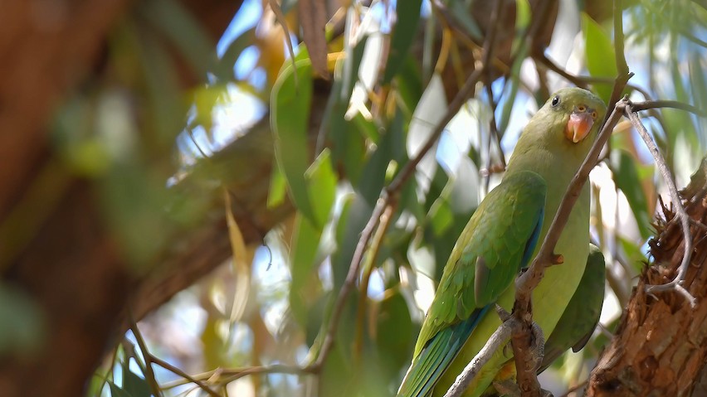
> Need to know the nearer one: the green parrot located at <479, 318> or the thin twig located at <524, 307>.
The thin twig is in front.
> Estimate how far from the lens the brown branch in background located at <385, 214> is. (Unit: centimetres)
About 104.5 centimetres from the camera.
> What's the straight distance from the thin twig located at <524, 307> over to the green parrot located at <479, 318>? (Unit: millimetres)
198 millimetres or so.
